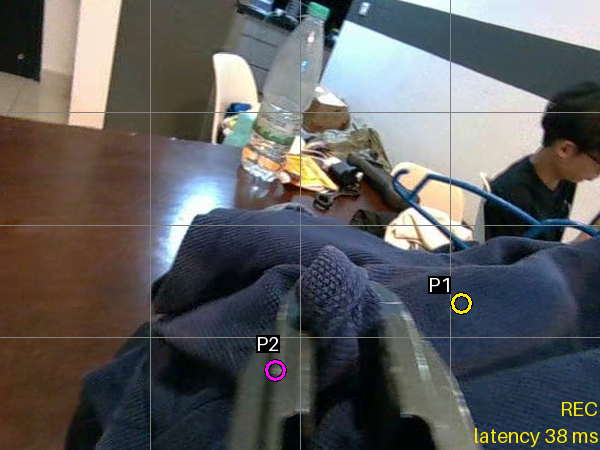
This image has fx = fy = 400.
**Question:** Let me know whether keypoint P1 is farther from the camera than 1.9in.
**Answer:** Yes

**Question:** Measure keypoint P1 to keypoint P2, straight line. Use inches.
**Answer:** Approximately 2.4in

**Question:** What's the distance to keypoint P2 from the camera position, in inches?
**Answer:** Approximately 2.8in

